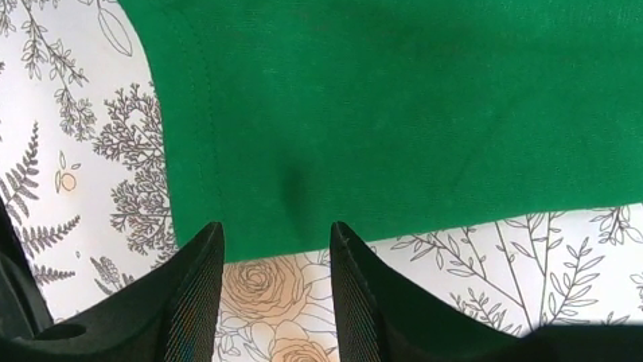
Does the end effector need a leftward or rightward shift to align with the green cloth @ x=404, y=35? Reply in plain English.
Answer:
The answer is right.
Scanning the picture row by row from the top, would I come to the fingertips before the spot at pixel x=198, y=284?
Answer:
Yes.
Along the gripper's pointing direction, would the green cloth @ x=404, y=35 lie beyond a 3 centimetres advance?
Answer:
Yes.
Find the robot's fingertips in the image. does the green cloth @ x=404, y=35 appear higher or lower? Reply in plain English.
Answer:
In the image, the green cloth @ x=404, y=35 appears higher than the robot's fingertips.
